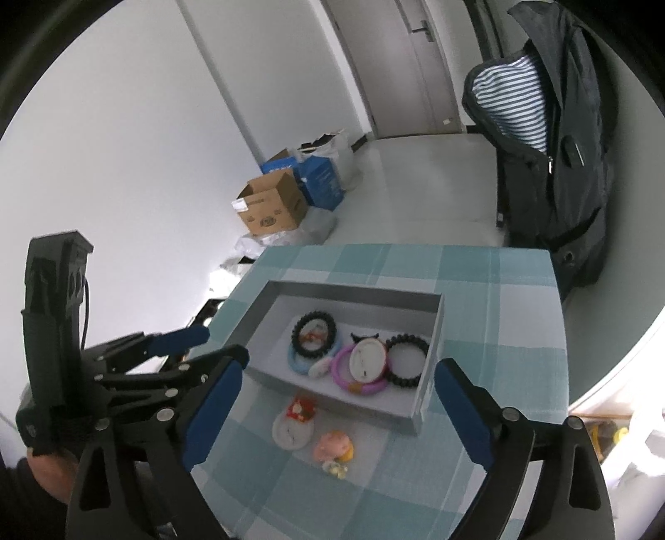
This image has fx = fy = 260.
The depth of the surface at 221,243 is 110cm.
The range from the camera to the surface at 251,336 is 25cm.
The vector from the surface at 219,334 to the surface at 455,147 has a length of 194cm.
Out of the surface at 219,334 and the surface at 162,256, the one further from the camera is the surface at 162,256.
The distance from the surface at 162,256 to the surface at 251,336 is 89cm.
Comparing how far the surface at 341,85 and the surface at 312,420 are from the camera, the farther is the surface at 341,85.
The surface at 455,147 appears at a camera distance of 155cm.
Going straight from the surface at 221,243 to the surface at 312,420 covers 108cm.
